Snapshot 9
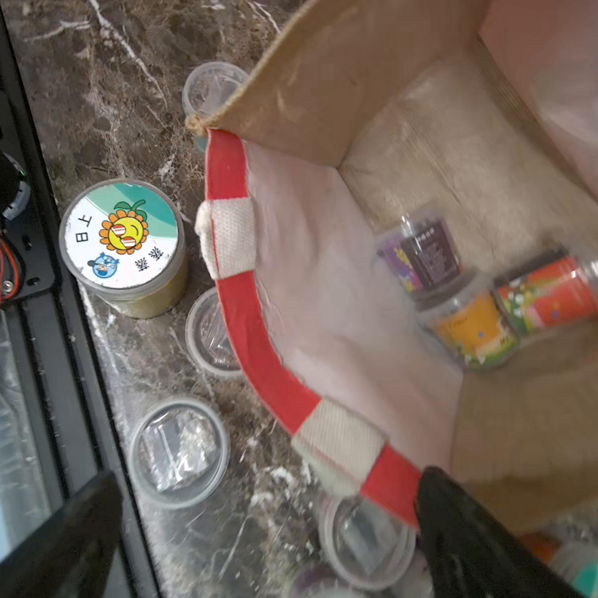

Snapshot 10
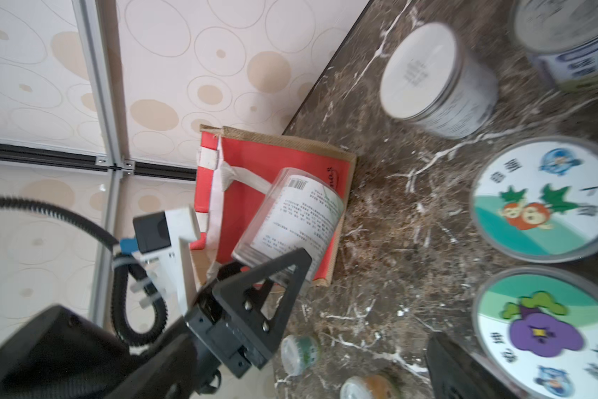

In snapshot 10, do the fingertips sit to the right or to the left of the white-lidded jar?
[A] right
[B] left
B
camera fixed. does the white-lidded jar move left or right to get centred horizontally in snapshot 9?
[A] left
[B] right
B
